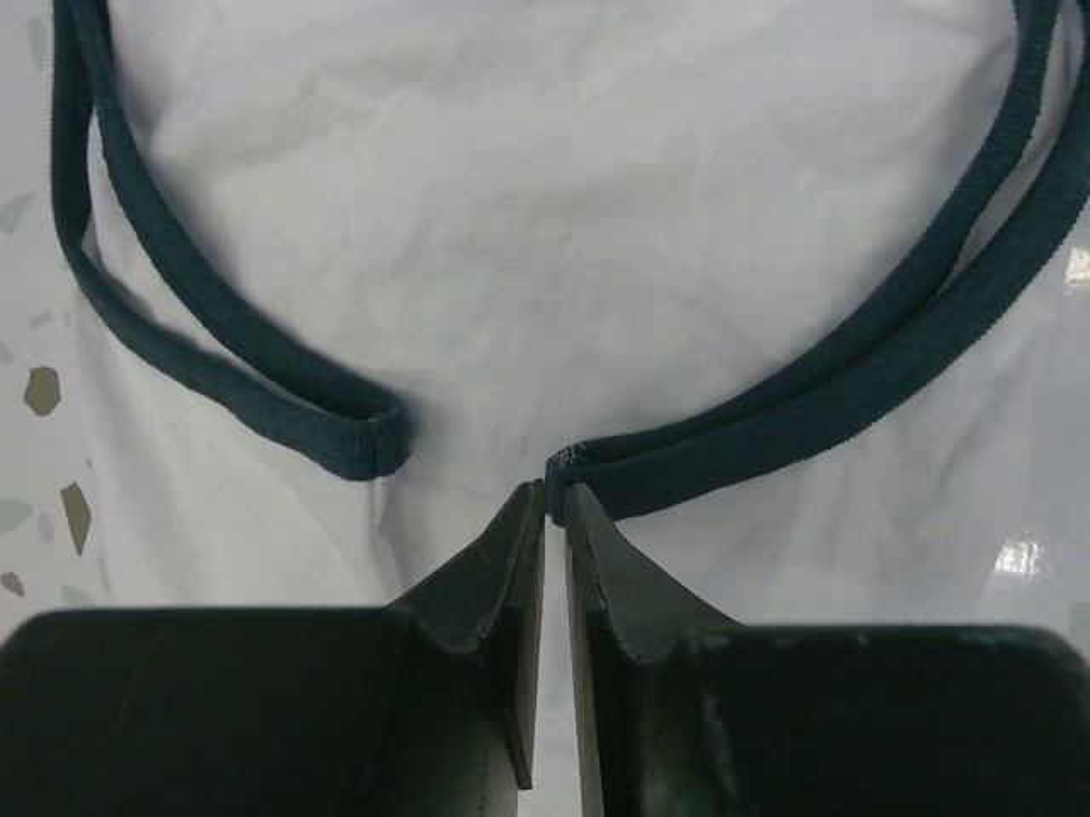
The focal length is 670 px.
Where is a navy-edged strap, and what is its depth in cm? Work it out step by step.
Position in the image: (338, 417)
Edge pixels: (53, 93), (338, 475)
Apparent size = √((338 - 53)² + (475 - 93)²) = 477 px
Actual size ≈ 13.6 cm
Depth = focal length × actual size / apparent size = 670 × 13.6 / 477 = 19.1 cm
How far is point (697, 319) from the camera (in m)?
0.17
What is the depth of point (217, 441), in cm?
21.4
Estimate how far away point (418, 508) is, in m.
0.20
